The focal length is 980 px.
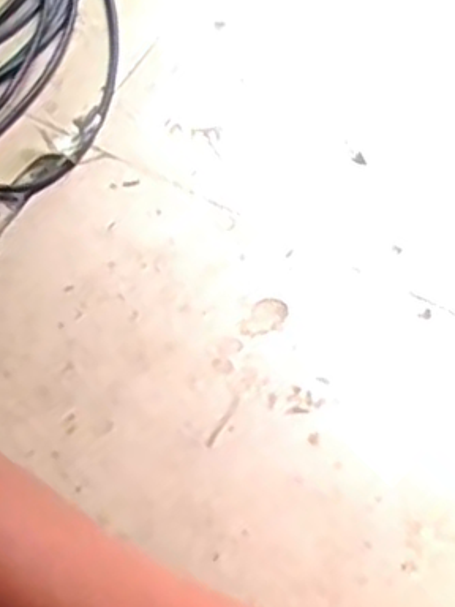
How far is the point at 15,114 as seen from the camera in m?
1.114

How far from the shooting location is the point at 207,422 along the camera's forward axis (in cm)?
92.6

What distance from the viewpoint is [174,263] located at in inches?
39.90

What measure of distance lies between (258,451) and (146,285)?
0.686 ft

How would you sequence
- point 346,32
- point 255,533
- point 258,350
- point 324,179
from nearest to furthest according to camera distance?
point 255,533
point 258,350
point 324,179
point 346,32

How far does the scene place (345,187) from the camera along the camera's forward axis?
1.076 m

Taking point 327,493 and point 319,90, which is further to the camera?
point 319,90

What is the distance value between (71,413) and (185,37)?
51.9cm

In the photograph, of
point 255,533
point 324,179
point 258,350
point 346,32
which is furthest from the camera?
point 346,32

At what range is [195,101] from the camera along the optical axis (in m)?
1.146

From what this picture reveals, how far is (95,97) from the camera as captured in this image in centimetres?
113.9

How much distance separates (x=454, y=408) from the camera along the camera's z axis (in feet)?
3.114

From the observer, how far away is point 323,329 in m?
0.985

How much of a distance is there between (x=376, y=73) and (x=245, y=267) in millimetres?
338

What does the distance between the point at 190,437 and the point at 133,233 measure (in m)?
0.240

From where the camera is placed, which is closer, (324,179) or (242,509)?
(242,509)

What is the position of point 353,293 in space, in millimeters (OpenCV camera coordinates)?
(125, -10, 1001)

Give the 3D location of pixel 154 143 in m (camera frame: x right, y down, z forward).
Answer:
(-0.083, -0.181, 1.101)

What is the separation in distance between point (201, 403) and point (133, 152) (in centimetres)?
32.0

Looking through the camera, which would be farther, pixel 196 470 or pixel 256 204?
pixel 256 204

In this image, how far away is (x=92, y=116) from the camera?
3.686 ft

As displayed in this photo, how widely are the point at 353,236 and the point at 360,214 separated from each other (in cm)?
3.2

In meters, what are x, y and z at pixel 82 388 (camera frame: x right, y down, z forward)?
(-0.140, 0.082, 0.946)
